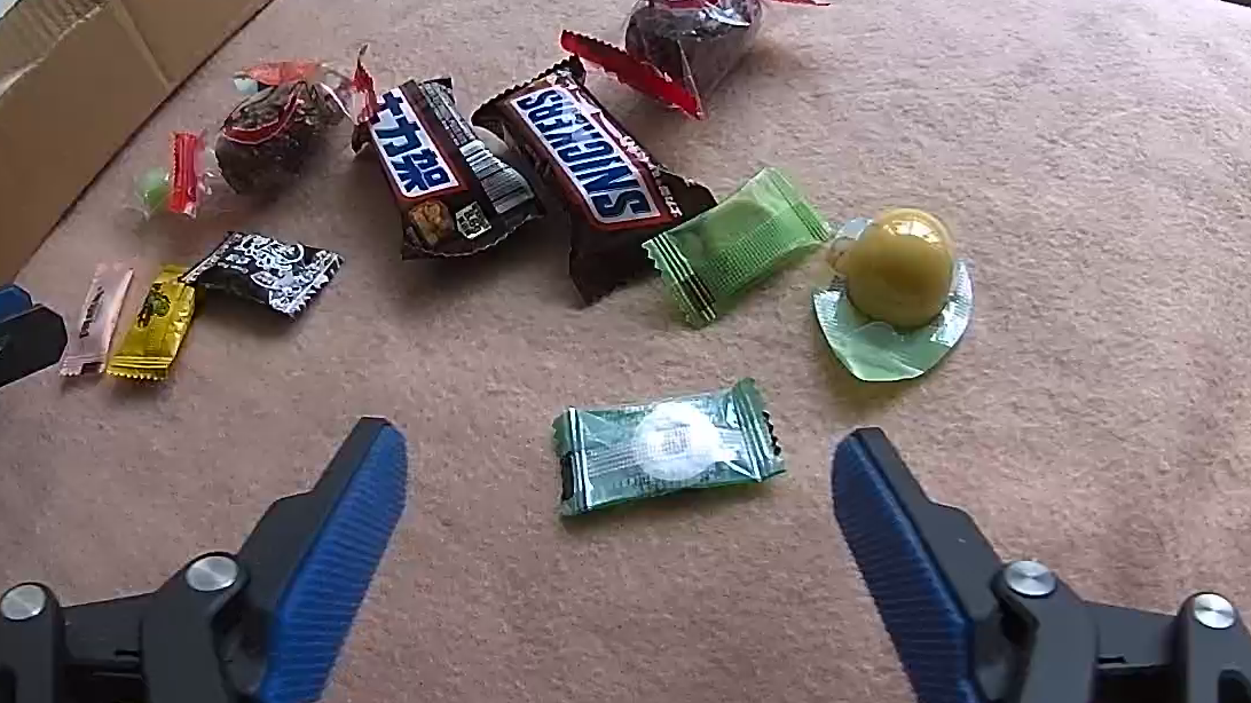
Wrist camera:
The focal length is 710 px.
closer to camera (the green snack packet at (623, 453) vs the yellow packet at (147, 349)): The green snack packet.
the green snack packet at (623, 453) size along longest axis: 4.7 centimetres.
